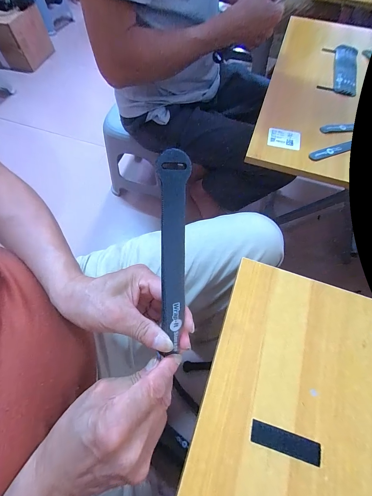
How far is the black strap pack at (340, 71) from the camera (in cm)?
54.1
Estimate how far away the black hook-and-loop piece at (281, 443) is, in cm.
23.2
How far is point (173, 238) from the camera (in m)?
0.202
